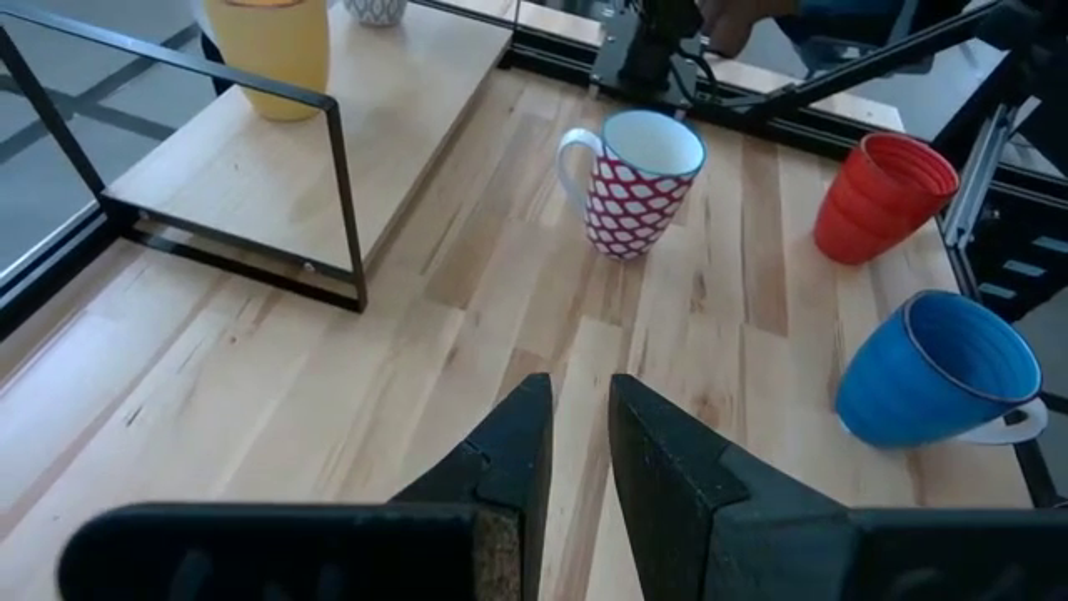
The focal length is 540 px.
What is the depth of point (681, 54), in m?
0.66
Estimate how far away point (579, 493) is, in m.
0.35
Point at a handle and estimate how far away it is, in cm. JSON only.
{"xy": [995, 433], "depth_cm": 37.5}
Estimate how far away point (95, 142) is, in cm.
165.8
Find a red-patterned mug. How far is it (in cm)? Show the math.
Position in the image: (646, 149)
Endpoints: (608, 116), (665, 228)
Apparent span = sqrt((665 - 608)^2 + (228 - 116)^2) = 126 px
Physical span ≈ 10.1 cm
Distance from the camera = focal length * physical span / apparent span = 540 * 10.1 / 126 = 43.3 cm
